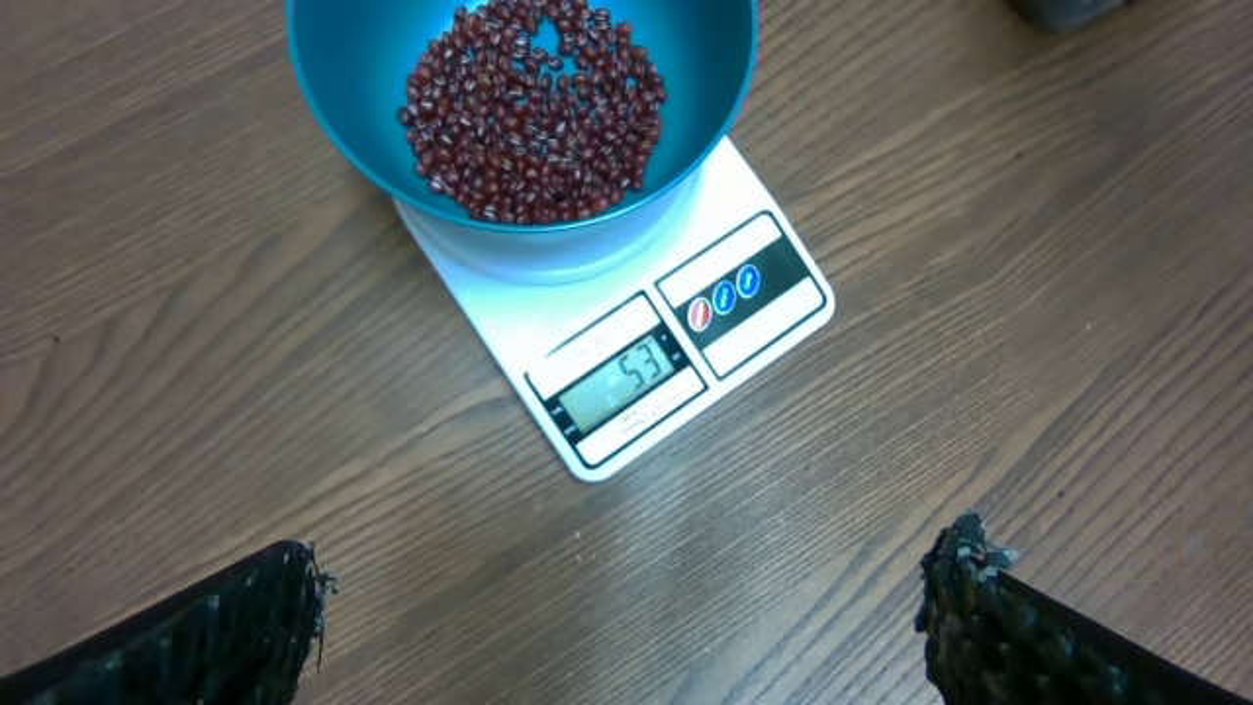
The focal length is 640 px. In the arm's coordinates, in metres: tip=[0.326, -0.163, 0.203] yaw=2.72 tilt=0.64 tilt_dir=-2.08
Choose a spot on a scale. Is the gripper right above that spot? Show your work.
Scale: at (762, 222)
Spot straight below the gripper: (595, 505)
Offset right in the picture ≈ 0.076 m
Offset up in the picture ≈ 0.134 m
Picture right, in the arm's axes = (cos(yaw), sin(yaw)) = (cos(2.72), sin(2.72)) = (-0.912, 0.409)
Picture up, in the arm's axes = (-sin(yaw), cos(yaw)) = (-0.409, -0.912)
Move = offset right × picture right + offset up × picture up = 0.076 × (-0.912, 0.409) + 0.134 × (-0.409, -0.912) = (-0.124, -0.091) m
Goal = tip + move = (0.326, -0.163) + (-0.124, -0.091) = (0.202, -0.254) m
Distance to move = √((-0.124)² + (-0.091)²) = 0.154 m
Lined up (within 0.02 m)? 0.154 ≥ 0.02, so no
